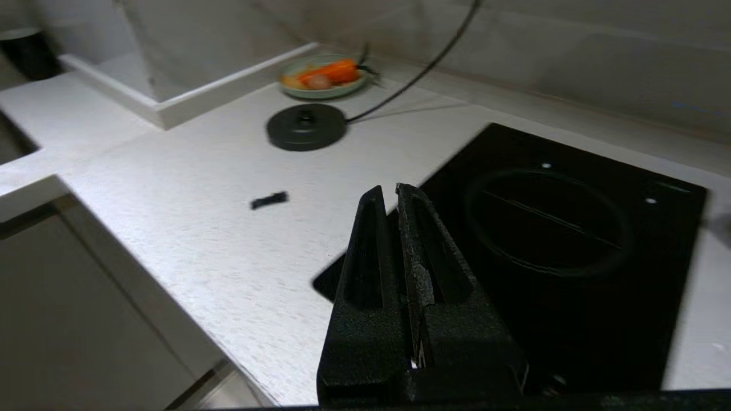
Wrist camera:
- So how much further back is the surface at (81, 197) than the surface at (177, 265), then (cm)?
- Looks like 9.6 cm.
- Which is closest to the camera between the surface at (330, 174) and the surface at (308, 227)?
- The surface at (308, 227) is the nearer one.
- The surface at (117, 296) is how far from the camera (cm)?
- Looks like 63.5 cm.
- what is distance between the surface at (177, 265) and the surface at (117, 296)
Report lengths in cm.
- approx 32.8 cm
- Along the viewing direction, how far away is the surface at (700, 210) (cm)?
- It's 43.4 cm away.
